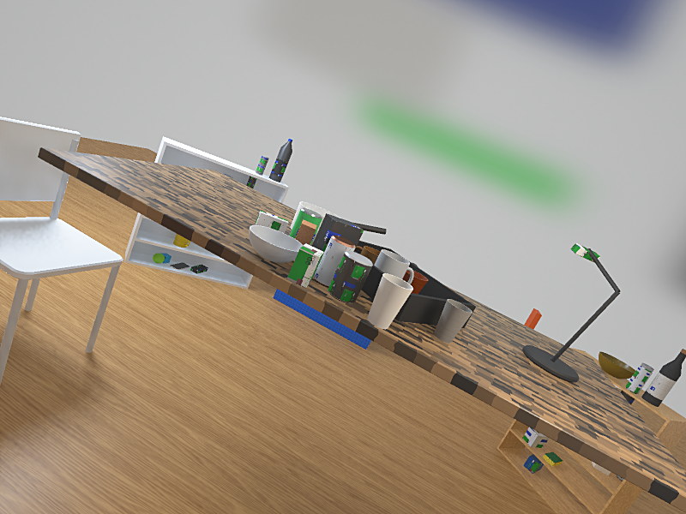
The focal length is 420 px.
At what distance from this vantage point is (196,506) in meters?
1.39

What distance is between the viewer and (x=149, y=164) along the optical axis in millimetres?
1484

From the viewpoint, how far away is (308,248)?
1004 mm

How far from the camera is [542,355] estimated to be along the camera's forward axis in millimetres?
1265

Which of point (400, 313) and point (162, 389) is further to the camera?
point (162, 389)

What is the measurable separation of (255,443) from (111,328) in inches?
36.51

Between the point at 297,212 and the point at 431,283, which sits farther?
the point at 297,212

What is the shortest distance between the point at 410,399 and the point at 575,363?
1.41 m

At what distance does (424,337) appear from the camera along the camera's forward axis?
102.7 centimetres

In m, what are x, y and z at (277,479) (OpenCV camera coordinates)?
(-0.254, 0.861, 1.641)

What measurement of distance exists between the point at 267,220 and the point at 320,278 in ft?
0.89

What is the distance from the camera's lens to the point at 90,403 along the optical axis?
1.60m

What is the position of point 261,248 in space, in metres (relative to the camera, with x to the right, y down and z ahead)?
(-0.196, -0.022, 1.026)

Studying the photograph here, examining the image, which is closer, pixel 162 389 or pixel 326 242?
pixel 326 242

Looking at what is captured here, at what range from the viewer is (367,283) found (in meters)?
1.16

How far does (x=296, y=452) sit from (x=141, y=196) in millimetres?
1266

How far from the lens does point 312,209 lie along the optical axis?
1581 millimetres
